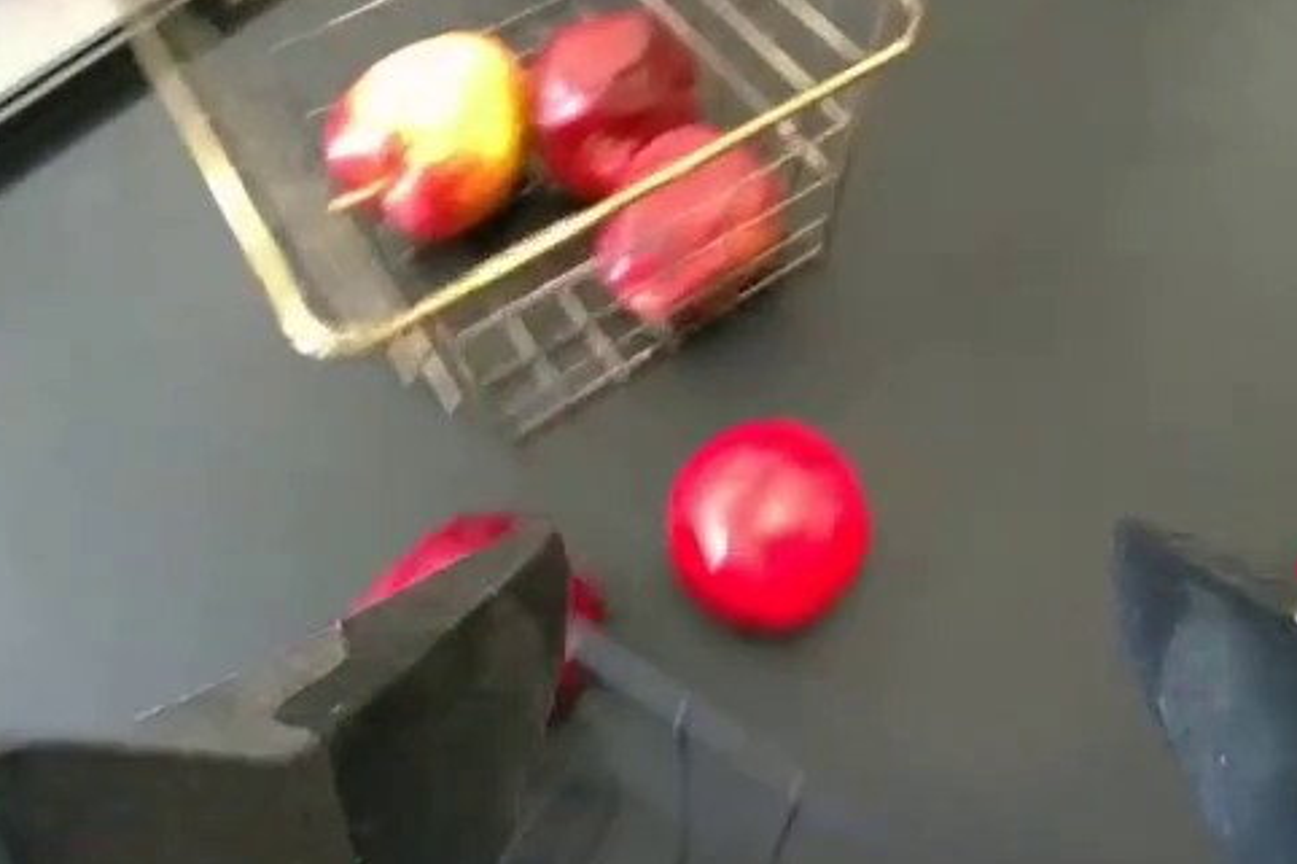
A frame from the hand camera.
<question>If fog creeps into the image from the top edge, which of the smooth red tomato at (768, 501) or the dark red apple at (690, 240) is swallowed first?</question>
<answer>the dark red apple</answer>
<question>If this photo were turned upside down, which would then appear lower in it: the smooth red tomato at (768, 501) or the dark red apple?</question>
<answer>the dark red apple</answer>
